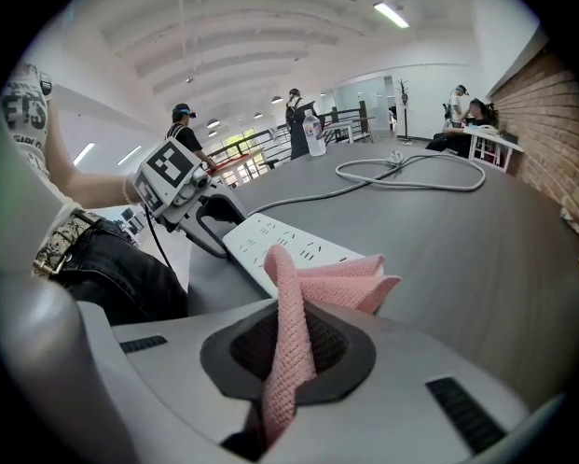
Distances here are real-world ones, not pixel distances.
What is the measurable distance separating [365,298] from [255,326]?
8.6 centimetres

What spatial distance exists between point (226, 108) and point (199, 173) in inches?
225.13

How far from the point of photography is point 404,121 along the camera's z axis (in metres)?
2.78

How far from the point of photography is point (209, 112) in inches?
140.75

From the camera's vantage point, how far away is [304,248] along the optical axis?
0.516 ft

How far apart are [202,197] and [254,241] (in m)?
0.12

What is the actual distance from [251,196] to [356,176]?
1.013 feet

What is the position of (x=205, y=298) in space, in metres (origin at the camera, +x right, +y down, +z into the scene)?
(-0.122, 0.097, 0.178)

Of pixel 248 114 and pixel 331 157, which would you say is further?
pixel 248 114

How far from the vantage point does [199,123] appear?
3.71m

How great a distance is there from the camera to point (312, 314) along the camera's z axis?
7.9 centimetres

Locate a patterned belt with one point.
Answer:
(56, 244)

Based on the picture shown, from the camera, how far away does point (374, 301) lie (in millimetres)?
104

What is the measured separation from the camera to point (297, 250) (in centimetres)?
15.8

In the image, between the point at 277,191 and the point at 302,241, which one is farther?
the point at 277,191

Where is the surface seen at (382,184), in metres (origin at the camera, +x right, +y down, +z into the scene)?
(0.193, -0.098, 0.249)

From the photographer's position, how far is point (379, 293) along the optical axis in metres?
0.10
